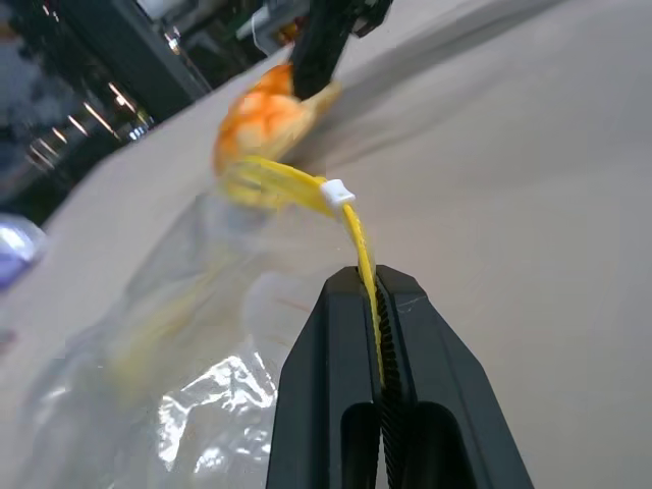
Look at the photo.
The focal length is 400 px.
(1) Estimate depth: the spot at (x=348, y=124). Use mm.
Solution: 274 millimeters
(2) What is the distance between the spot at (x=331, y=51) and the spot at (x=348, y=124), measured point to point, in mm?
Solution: 50 millimeters
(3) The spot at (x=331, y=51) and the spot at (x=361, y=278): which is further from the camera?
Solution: the spot at (x=331, y=51)
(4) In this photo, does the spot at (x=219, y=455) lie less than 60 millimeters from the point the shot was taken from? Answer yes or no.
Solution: no
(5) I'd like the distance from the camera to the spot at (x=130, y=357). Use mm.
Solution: 212 millimeters
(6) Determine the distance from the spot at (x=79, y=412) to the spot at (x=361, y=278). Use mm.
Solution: 194 millimeters
